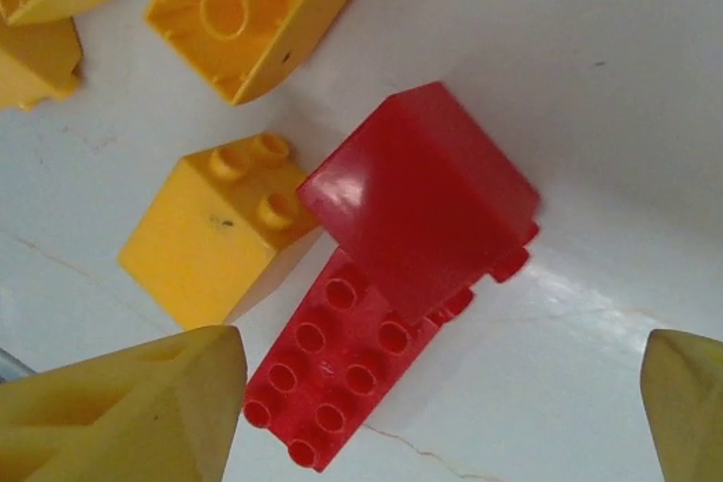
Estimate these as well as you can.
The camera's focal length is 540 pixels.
Would you say the small red brick at 419,194 or the flat red brick at 331,375 is farther from the camera?
1: the small red brick
2: the flat red brick
2
7 centimetres wide hole, the yellow brick at 212,230 pass or not
1: No
2: Yes
2
Depth reading at the yellow brick at 212,230?
1: 12.5 centimetres
2: 21.0 centimetres
1
how long the yellow brick at 212,230 is?
1: 9.6 centimetres
2: 5.1 centimetres
2
What is the distance between the yellow brick at 212,230 and the small red brick at 419,194, measured point to point?
1: 2.6 centimetres
2: 10.4 centimetres
3: 1.3 centimetres
4: 5.2 centimetres
4
